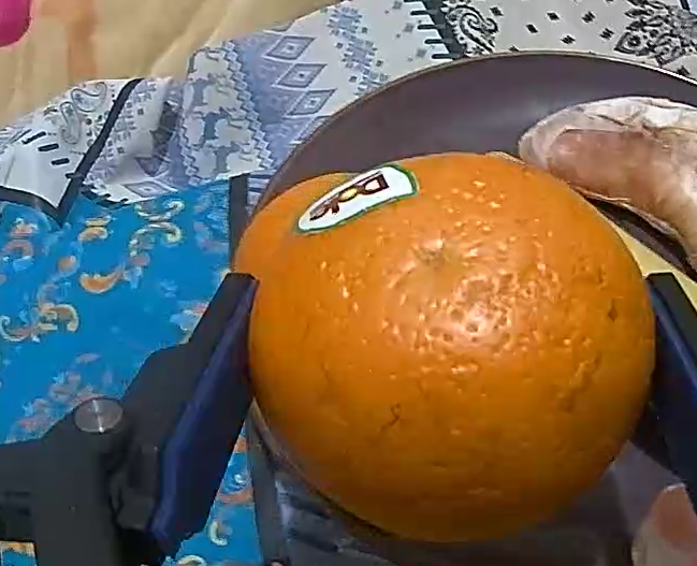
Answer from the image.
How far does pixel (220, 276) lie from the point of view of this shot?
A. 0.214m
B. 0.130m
A.
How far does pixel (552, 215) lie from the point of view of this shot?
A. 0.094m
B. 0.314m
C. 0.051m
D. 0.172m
A.
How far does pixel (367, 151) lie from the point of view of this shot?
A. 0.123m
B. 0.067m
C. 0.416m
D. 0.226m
D.
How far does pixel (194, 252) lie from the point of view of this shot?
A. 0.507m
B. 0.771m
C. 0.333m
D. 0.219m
D.
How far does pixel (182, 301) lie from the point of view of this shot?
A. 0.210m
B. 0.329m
A.
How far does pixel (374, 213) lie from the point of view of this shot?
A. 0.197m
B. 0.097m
B.
